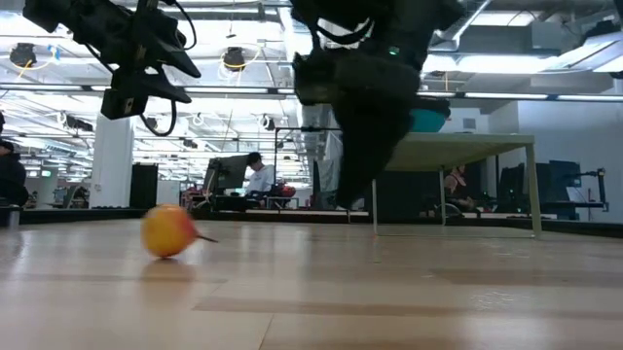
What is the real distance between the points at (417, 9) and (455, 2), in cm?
4.6
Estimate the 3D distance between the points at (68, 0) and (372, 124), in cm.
37.1
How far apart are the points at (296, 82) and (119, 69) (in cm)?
23.3
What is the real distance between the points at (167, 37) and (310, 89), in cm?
19.7
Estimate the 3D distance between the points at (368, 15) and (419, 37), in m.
0.050
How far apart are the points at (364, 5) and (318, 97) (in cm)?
8.9
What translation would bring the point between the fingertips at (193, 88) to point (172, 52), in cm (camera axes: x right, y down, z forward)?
-1.5, -3.5, -2.0
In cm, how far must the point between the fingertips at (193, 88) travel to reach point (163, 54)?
4.6
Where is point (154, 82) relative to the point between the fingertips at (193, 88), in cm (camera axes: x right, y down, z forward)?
-4.9, -1.0, 0.7
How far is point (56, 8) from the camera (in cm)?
35.9
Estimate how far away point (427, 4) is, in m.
0.272
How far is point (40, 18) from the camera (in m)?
0.378
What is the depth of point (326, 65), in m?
0.259
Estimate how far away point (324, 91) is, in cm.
29.5
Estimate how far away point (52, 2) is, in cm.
35.8
